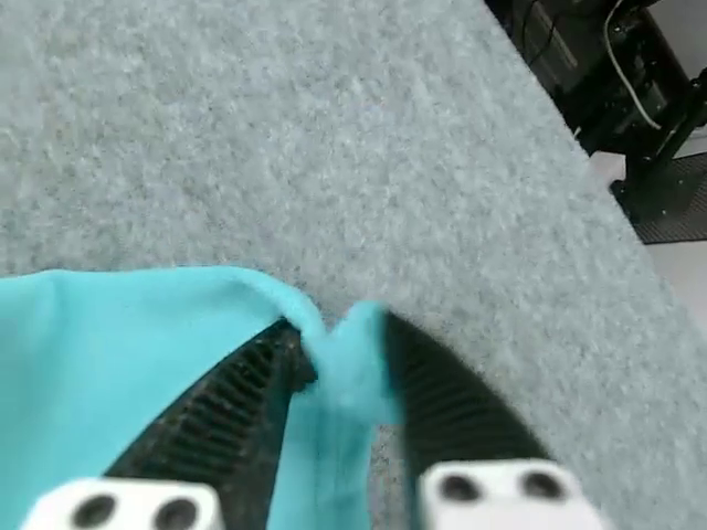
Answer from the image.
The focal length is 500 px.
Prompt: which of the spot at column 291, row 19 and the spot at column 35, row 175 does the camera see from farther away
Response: the spot at column 291, row 19

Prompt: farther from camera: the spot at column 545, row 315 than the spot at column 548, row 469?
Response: yes

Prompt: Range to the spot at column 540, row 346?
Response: 23.5 centimeters

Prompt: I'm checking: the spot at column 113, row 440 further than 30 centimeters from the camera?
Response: no

